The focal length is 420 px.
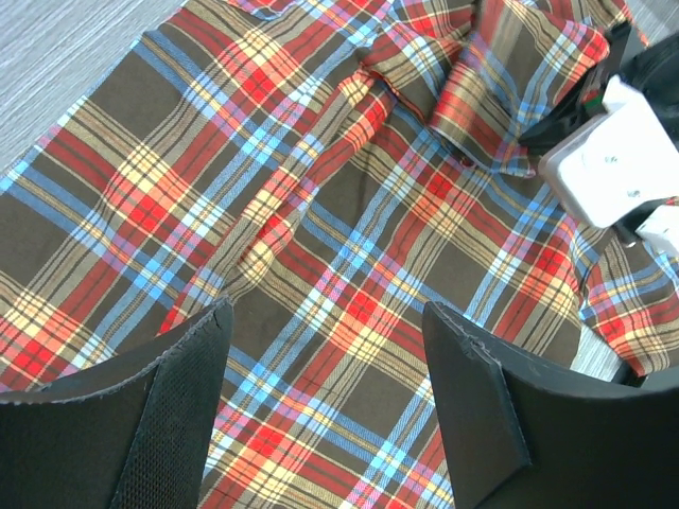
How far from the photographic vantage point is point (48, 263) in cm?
26.6

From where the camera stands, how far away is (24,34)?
284 mm

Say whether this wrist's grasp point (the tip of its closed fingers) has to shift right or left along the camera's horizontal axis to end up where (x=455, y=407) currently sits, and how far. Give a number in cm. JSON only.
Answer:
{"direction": "right", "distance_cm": 3.4}

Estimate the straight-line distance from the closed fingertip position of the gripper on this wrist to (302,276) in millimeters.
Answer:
157

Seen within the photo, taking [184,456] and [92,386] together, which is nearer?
[92,386]

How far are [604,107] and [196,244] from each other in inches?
9.82

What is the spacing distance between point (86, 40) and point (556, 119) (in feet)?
1.122

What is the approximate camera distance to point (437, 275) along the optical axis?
1.083ft

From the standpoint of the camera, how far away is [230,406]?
0.934 feet

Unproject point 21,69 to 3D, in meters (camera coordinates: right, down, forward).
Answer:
(-0.218, -0.128, 0.281)

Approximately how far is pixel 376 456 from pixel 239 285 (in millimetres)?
161

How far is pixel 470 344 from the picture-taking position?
10.1 cm

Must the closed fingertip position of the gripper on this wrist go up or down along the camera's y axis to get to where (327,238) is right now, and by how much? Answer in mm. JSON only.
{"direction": "up", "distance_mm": 32}

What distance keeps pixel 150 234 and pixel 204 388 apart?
0.624 feet

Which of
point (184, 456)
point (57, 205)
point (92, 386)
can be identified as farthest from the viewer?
point (57, 205)

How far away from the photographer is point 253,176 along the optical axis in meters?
0.291

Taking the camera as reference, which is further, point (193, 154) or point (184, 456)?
point (193, 154)

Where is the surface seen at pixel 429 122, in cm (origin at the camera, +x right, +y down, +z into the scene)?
(6.8, -10.3, 31.9)

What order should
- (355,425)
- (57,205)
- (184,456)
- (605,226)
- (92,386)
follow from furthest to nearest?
(355,425) > (57,205) > (605,226) > (184,456) > (92,386)

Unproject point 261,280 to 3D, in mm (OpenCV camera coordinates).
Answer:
(-56, 17, 296)

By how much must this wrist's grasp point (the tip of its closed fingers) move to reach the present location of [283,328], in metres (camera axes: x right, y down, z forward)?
(-0.037, 0.033, 0.148)

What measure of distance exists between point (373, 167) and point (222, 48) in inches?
5.38

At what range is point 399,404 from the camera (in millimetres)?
313

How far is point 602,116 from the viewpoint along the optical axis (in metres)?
0.190

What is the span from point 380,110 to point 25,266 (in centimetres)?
26.6

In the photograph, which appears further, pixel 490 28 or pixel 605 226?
pixel 490 28

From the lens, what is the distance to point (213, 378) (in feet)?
0.407
